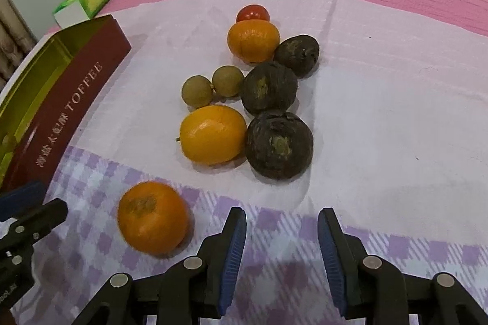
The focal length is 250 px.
A rope from the camera is just long enough to reach the dark wrinkled fruit near <279, 141>. Would it reach the red tomato near <254, 11> too? Answer in JSON. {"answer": "no"}
If a robot cleared objects in order of distance from the camera, farthest first, would the red tomato near <254, 11> be cleared before the dark wrinkled fruit near <279, 141>? Answer in JSON. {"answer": "yes"}
If paint floods the photo upward from the bottom, does the brown round fruit near <226, 78> stay clear of it longer than the red tomato near <254, 11>? Answer in JSON. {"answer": "no"}
If this image were a map with north pointing down, which of the dark wrinkled fruit near <279, 141> or the red tomato near <254, 11> would lie further north? Answer in JSON. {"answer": "the dark wrinkled fruit"}
